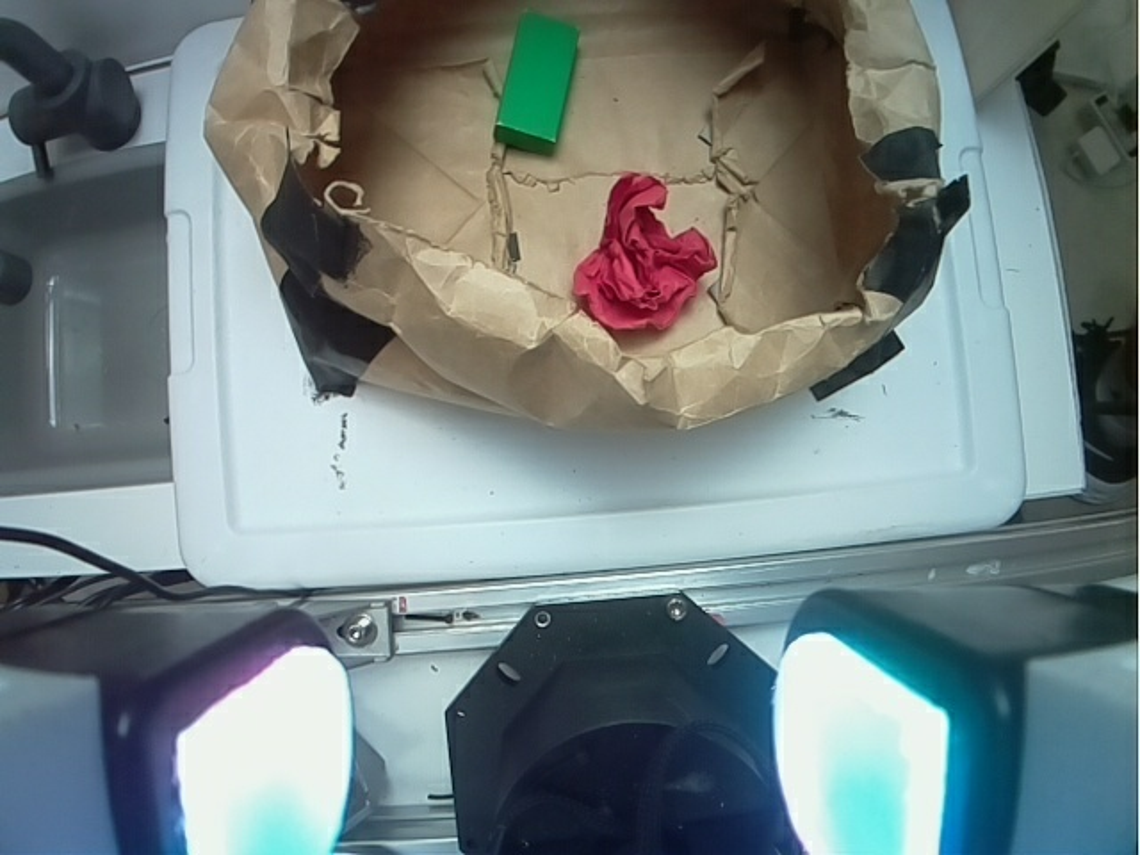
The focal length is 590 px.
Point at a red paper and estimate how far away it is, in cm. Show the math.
Pixel: (643, 255)
Edges: (602, 234), (693, 296)
Size in pixels = sqrt((693 - 602)^2 + (296 - 234)^2) = 110 px
Physical size ≈ 4.9 cm
Depth = focal length * physical size / size in pixels = 590 * 4.9 / 110 = 26.3 cm
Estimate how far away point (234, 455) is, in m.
0.28
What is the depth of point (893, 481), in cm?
27.3
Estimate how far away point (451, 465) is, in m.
0.28
